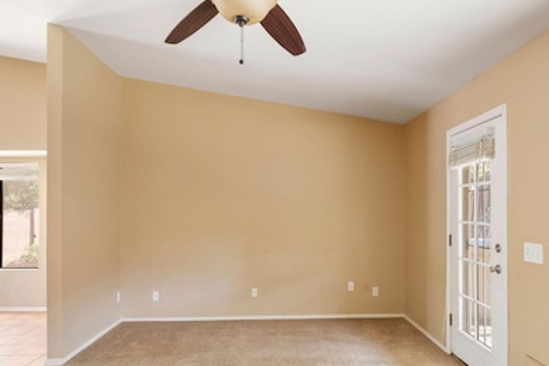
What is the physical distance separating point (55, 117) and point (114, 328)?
2439 millimetres

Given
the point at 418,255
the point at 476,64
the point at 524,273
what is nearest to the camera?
the point at 524,273

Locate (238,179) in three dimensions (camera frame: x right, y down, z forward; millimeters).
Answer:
(-447, -28, 5156)

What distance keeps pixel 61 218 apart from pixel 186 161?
1.79 metres

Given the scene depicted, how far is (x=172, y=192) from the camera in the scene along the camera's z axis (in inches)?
201

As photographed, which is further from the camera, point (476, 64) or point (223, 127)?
point (223, 127)

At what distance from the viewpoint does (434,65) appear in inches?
130

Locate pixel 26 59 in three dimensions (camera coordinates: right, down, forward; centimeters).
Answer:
(-301, -147, 512)

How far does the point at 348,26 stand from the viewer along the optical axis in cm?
290

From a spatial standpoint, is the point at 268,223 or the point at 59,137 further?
the point at 268,223

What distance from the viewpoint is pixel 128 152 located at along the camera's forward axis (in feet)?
16.7

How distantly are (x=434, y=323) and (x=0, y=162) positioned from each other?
5975mm

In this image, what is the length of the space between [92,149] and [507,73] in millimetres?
3793

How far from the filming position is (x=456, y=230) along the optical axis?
375cm

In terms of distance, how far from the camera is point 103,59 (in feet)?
14.9

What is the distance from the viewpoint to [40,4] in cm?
344

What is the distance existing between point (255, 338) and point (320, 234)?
156 cm

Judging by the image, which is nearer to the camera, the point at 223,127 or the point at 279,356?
the point at 279,356

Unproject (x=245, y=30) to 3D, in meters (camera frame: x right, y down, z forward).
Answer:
(-0.22, -1.16, 3.23)

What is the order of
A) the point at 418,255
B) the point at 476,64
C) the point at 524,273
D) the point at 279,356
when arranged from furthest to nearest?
the point at 418,255 → the point at 279,356 → the point at 476,64 → the point at 524,273

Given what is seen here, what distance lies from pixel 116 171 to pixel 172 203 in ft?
2.47

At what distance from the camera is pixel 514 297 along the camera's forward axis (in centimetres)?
271

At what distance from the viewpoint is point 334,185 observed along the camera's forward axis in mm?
5208
